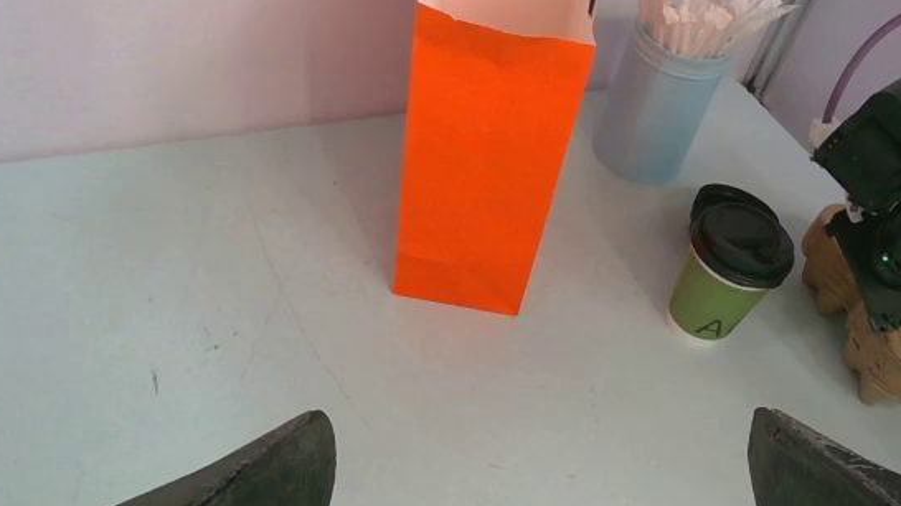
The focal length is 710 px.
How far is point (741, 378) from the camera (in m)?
0.652
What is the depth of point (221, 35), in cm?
61.8
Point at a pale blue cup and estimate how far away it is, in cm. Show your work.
Location: (664, 83)
Endpoints: (610, 91), (699, 126)
Apparent span = √((699 - 610)² + (126 - 91)²) = 96 px
True span ≈ 10.1 cm
Distance = focal length · true span / apparent span = 710 · 10.1 / 96 = 74.7 cm
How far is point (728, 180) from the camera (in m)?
0.834
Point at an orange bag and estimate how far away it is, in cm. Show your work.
Location: (474, 140)
Endpoints: (408, 115), (571, 130)
Apparent span = √((571 - 408)² + (130 - 115)²) = 164 px
True span ≈ 10.9 cm
Distance = focal length · true span / apparent span = 710 · 10.9 / 164 = 47.2 cm
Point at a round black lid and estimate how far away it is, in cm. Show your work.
Location: (741, 243)
Endpoints: (693, 245), (792, 245)
Apparent span = 792 - 693 = 99 px
True span ≈ 8.5 cm
Distance = focal length · true span / apparent span = 710 · 8.5 / 99 = 61.0 cm
